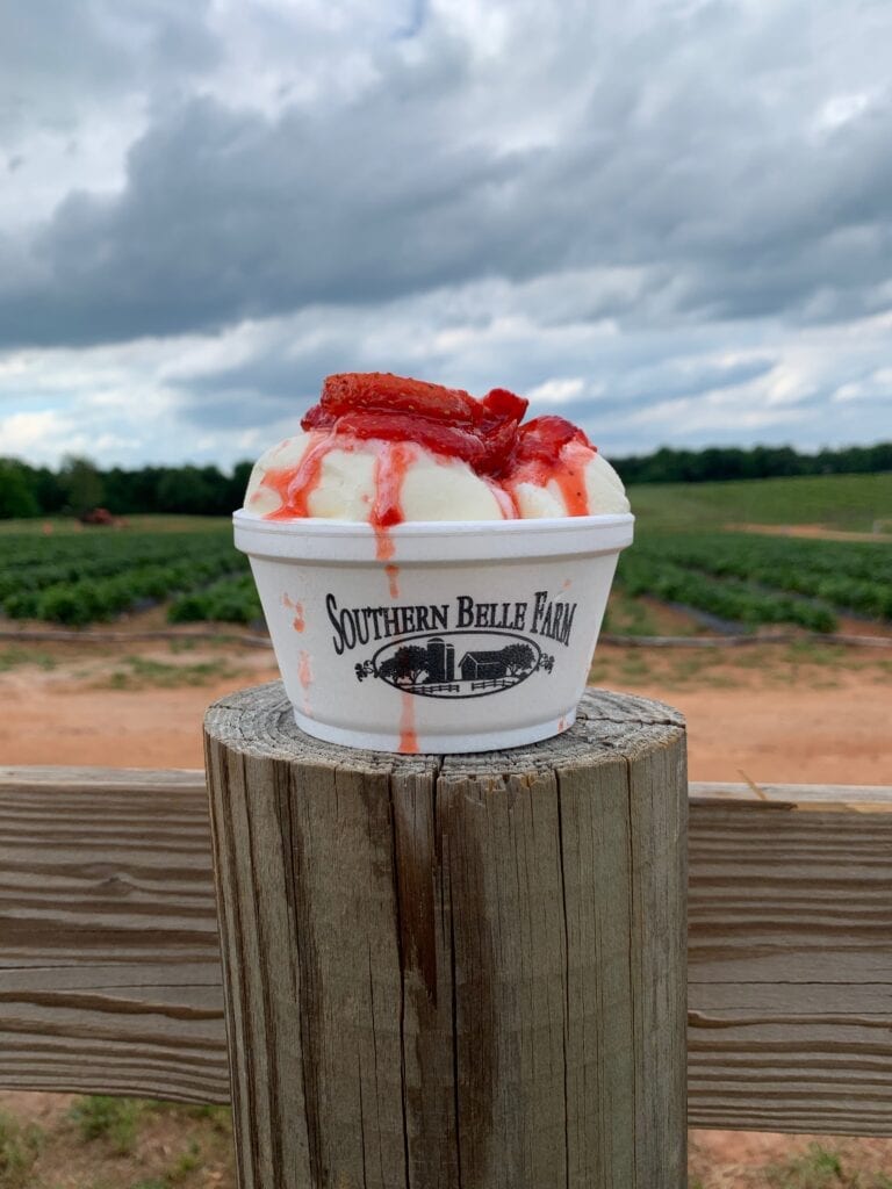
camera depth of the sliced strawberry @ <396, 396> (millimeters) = 454
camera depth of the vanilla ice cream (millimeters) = 437
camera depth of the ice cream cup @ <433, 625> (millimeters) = 427
